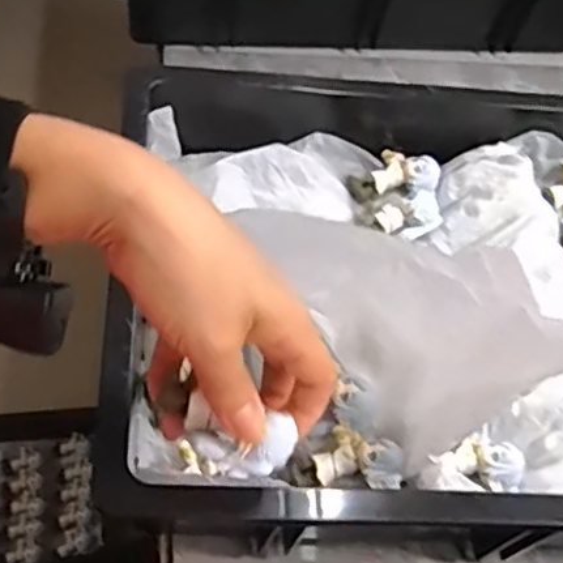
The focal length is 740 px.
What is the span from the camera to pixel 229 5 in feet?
2.000

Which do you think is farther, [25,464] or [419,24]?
[25,464]

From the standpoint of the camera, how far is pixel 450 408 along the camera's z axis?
37.5 cm

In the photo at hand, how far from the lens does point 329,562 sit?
427 millimetres

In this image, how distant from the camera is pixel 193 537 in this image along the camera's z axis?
41.3cm

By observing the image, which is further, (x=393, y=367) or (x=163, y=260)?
(x=393, y=367)

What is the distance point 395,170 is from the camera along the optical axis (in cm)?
53.6

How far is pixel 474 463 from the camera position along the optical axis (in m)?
0.419

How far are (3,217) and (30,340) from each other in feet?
0.196

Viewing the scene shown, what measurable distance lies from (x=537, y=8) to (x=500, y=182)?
0.707 ft

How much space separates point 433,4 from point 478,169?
0.183 m

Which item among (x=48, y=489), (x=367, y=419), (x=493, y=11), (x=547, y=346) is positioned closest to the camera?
(x=547, y=346)

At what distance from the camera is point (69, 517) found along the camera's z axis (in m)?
1.009

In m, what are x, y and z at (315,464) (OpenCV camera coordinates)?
(0.017, 0.099, 0.399)

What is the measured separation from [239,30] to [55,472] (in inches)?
27.55

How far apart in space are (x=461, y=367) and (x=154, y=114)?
10.09 inches

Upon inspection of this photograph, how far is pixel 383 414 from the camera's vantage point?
1.405 ft

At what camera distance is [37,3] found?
215.2 centimetres

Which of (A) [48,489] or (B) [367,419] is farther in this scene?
(A) [48,489]

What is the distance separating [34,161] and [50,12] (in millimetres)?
2133

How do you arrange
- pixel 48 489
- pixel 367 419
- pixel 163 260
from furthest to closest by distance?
pixel 48 489, pixel 367 419, pixel 163 260

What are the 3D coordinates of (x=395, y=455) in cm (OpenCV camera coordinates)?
(6.0, 9.4, 40.2)

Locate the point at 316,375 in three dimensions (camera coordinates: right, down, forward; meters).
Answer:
(0.014, 0.039, 0.309)
